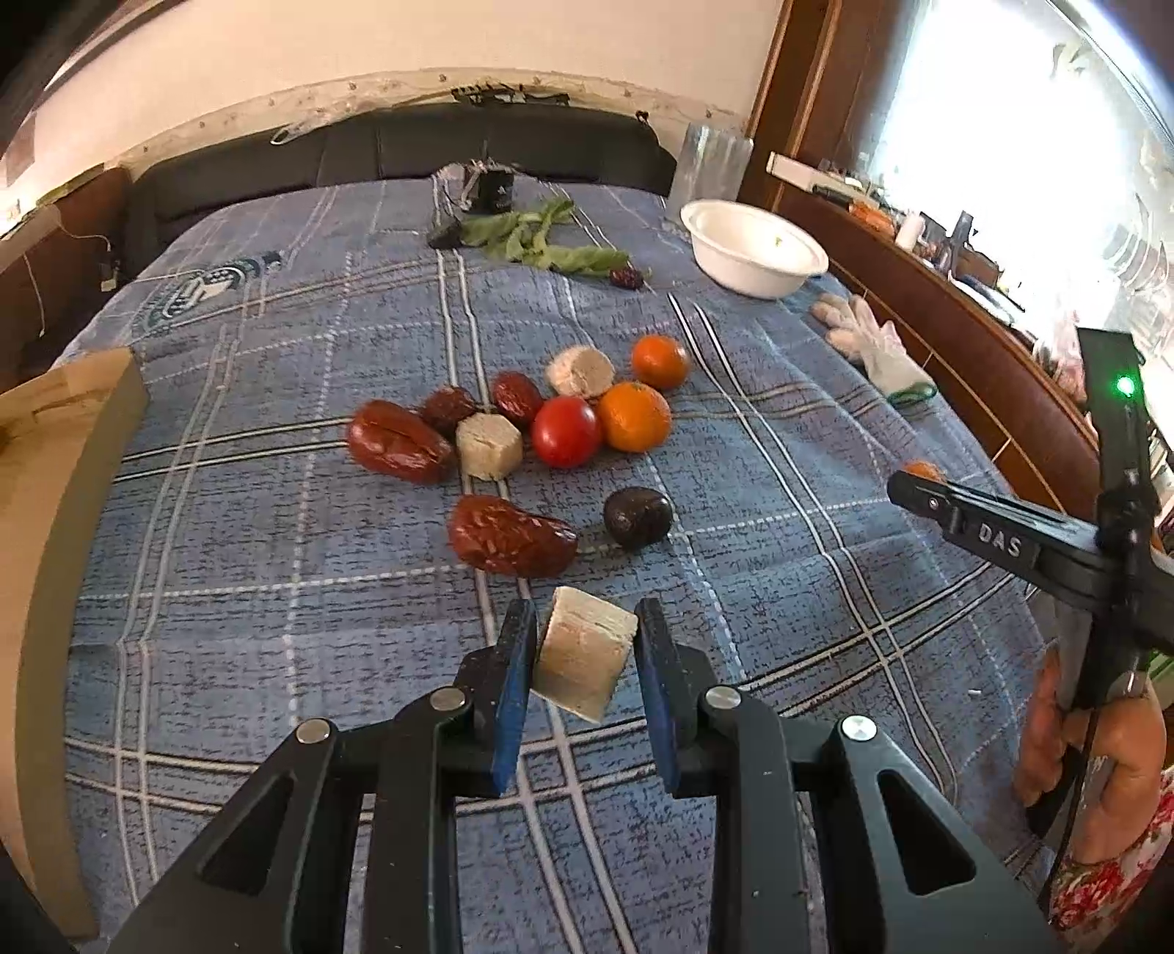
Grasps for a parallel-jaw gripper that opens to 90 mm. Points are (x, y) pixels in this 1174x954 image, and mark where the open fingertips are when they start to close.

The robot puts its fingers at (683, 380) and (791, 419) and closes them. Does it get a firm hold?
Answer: No

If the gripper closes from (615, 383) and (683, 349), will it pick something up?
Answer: Yes

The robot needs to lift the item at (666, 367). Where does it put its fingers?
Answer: [[610, 363], [702, 374]]

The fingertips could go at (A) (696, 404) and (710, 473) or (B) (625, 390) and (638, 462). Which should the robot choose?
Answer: B

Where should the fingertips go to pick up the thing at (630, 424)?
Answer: [[501, 437], [689, 435]]

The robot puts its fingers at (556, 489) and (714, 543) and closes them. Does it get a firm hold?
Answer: Yes

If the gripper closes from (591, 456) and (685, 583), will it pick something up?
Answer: No

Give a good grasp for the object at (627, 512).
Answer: [[632, 483], [638, 569]]

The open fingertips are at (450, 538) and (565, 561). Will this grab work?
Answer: No

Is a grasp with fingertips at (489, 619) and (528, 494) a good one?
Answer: Yes

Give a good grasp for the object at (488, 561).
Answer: [[489, 605], [528, 505]]

